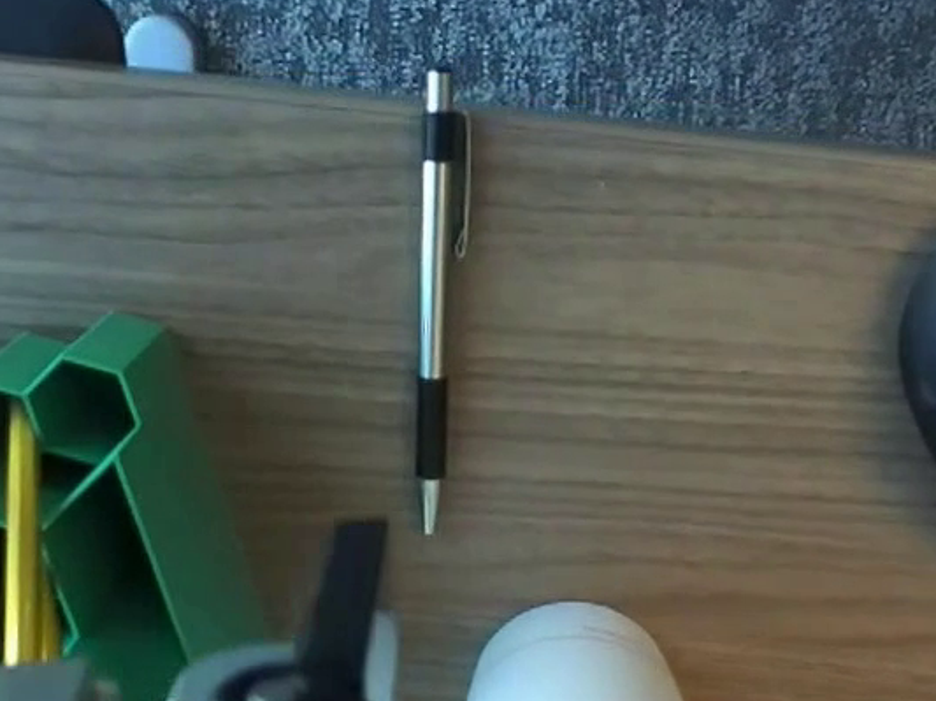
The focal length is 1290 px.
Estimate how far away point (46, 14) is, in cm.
34.9
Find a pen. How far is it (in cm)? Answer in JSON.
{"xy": [434, 289], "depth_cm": 33.8}
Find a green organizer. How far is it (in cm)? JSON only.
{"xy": [192, 549], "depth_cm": 33.2}
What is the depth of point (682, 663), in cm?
37.8
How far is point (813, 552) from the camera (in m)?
0.366
